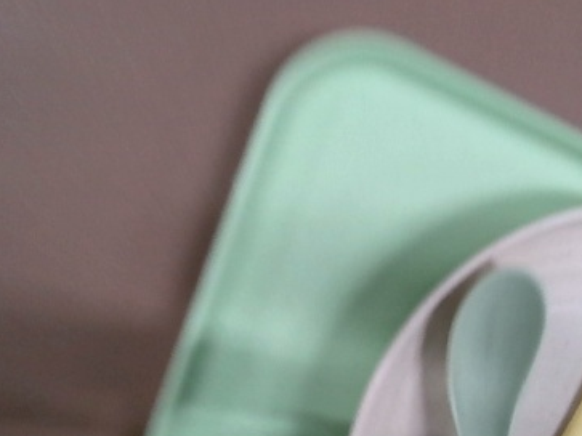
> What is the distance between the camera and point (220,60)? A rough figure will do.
The estimated depth of point (220,60) from the camera is 203 mm.
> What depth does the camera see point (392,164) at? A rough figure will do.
Point (392,164) has a depth from the camera of 208 mm.
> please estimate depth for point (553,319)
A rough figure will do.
The z-distance from the camera to point (553,319) is 213 mm.
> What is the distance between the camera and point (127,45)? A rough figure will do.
The range from the camera to point (127,45) is 199 mm.
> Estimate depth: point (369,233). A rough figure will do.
Seen from the camera, point (369,233) lies at a depth of 209 mm.
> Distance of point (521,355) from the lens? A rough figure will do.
From the lens, point (521,355) is about 198 mm away.
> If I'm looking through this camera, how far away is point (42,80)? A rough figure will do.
The image puts point (42,80) at a depth of 197 mm.
